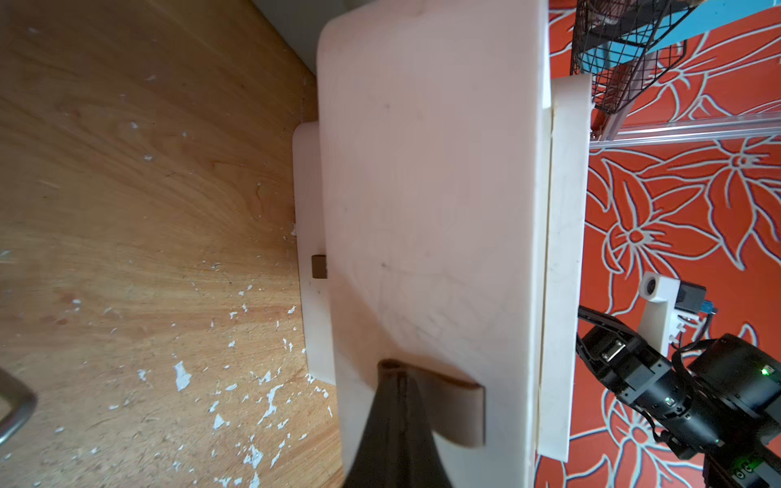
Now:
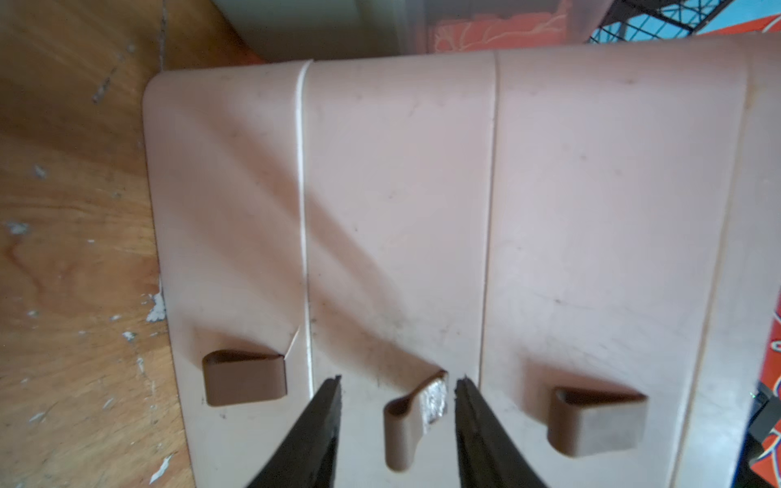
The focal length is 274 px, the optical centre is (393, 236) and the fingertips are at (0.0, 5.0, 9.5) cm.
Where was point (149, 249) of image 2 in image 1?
[291, 201]
